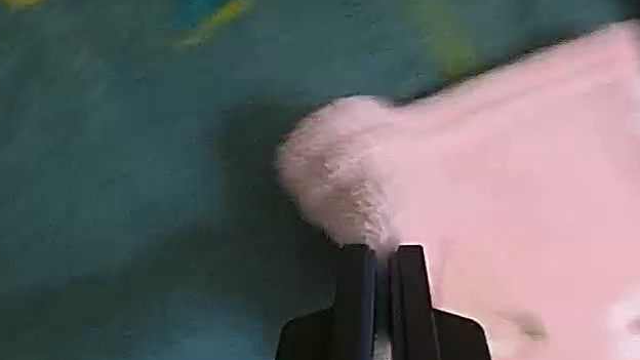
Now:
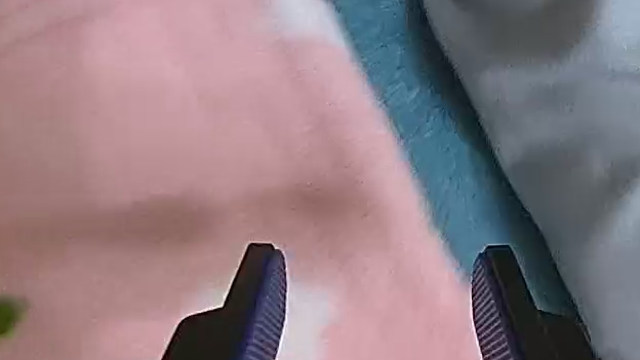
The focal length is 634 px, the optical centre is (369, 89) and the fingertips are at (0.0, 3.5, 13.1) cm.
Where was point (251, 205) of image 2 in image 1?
[639, 240]
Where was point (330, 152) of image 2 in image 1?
out of view
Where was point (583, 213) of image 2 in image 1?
out of view
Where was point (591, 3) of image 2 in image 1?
out of view
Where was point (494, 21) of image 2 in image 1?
out of view
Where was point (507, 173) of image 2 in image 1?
out of view
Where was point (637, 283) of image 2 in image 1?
out of view
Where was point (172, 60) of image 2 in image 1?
[596, 139]
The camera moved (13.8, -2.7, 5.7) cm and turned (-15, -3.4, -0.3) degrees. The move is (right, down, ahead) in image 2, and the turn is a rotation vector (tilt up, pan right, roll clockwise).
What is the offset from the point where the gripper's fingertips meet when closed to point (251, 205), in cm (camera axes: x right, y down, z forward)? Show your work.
Same point in image 1: (639, 240)
Lens distortion: too large to triangulate
Estimated depth ≈ 14.9 cm
Right of the camera = (x - centre x) × depth / focal length = (251 - 369) × 14.9 / 634 = -2.8 cm
Down from the camera = (y - centre y) × depth / focal length = (205 - 89) × 14.9 / 634 = 2.7 cm
From the fingertips = (right, down, depth) - fingertips = (-2.8, 2.7, 14.9) - (0.0, 3.5, 13.1) = (-2.8, -0.8, 1.8) cm
Between the fingers? no
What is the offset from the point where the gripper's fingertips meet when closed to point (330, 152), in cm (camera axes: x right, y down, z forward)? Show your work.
Same point in image 1: out of view, so can't triangulate
Estimated depth ≈ 15.5 cm
Right of the camera = (x - centre x) × depth / focal length = (330 - 369) × 15.5 / 634 = -1.0 cm
Down from the camera = (y - centre y) × depth / focal length = (152 - 89) × 15.5 / 634 = 1.5 cm
From the fingertips = (right, down, depth) - fingertips = (-1.0, 1.5, 15.5) - (0.0, 3.5, 13.1) = (-1.0, -2.0, 2.4) cm
Between the fingers? no
